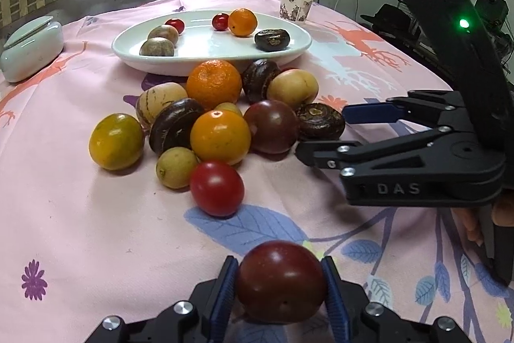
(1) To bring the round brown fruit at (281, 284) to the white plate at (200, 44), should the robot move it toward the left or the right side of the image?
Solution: left
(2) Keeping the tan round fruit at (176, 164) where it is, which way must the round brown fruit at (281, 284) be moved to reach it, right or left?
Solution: left
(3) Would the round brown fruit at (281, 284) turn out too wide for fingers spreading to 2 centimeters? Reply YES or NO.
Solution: YES
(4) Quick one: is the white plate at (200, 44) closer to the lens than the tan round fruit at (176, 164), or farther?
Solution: farther
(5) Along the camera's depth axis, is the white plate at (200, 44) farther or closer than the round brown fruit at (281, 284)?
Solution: farther
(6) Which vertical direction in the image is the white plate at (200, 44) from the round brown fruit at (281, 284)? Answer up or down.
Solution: up
